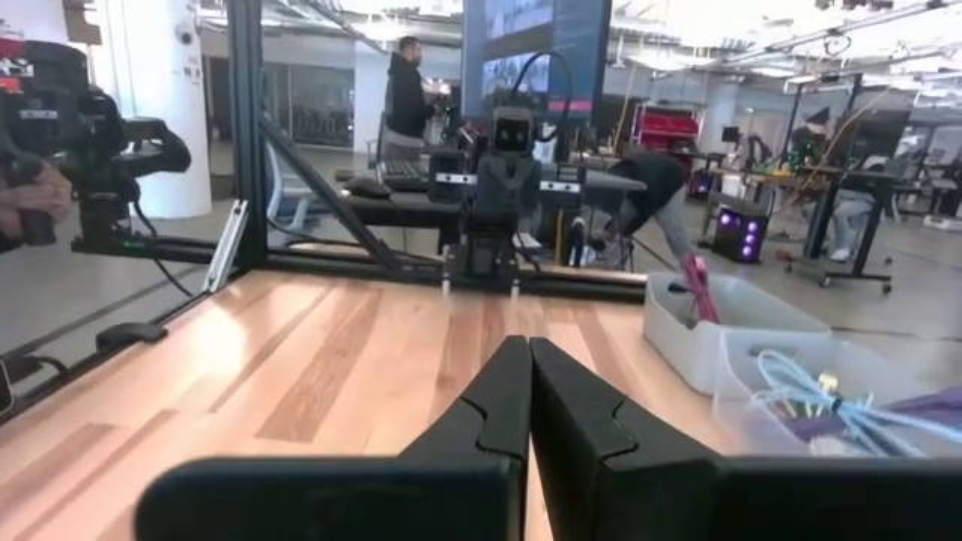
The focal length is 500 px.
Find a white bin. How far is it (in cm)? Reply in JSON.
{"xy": [756, 316], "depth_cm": 62.9}
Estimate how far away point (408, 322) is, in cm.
63.7
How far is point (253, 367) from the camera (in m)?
0.490
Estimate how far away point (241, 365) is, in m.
0.491
